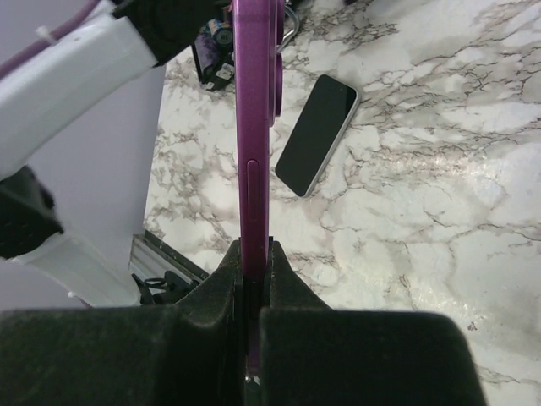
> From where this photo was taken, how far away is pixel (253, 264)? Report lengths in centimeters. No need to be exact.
11 centimeters
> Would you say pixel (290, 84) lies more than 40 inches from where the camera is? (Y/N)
N
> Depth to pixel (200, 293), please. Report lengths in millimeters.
89 millimeters
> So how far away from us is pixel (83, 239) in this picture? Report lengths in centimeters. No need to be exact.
41 centimeters
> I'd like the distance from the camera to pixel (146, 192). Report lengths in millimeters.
804 millimeters
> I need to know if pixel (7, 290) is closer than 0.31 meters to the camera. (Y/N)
N
